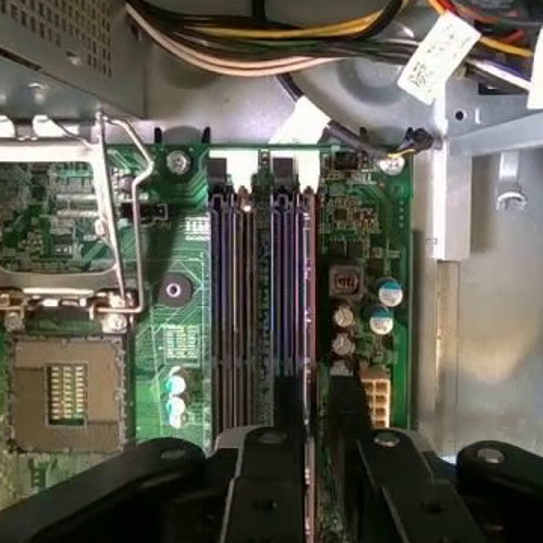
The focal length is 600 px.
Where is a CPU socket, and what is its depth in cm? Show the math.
Position in the image: (65, 382)
Edge pixels: (11, 395), (124, 395)
Size in pixels = 124 - 11 = 113 px
True size: about 4.0 cm
Distance from the camera = focal length * true size / size in pixels = 600 * 4.0 / 113 = 21.2 cm
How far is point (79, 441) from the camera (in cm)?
20.6
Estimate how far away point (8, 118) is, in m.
0.178
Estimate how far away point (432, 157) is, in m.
0.207
